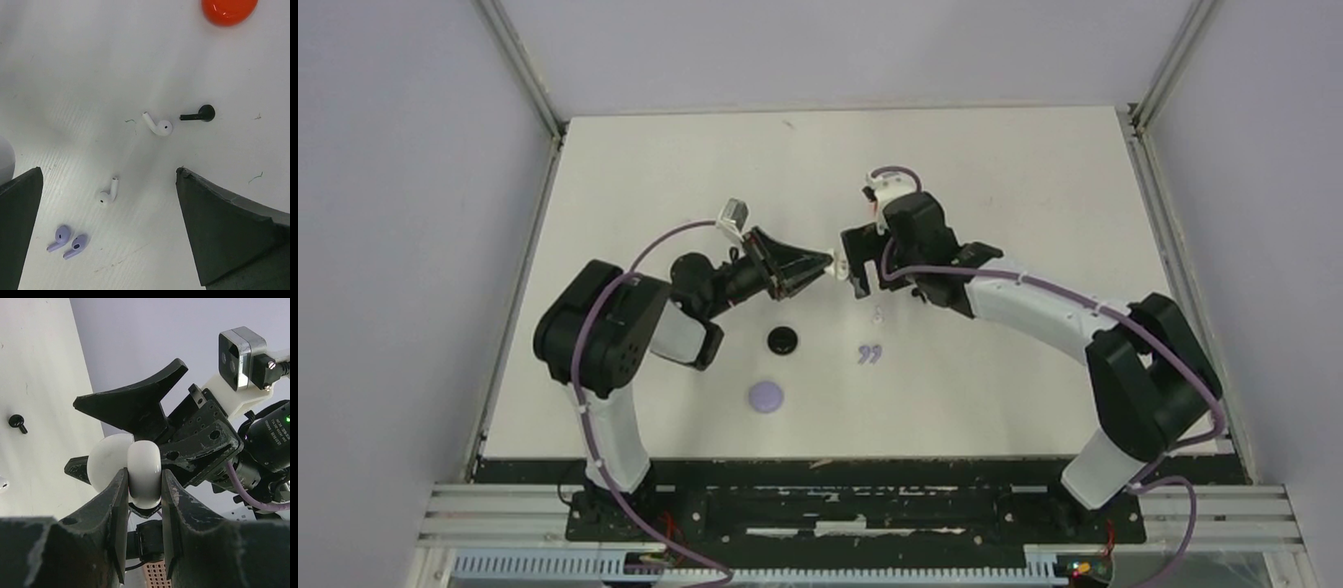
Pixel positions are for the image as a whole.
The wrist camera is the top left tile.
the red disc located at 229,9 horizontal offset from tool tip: Right by 10.9 centimetres.
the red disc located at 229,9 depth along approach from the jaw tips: 14.7 centimetres.
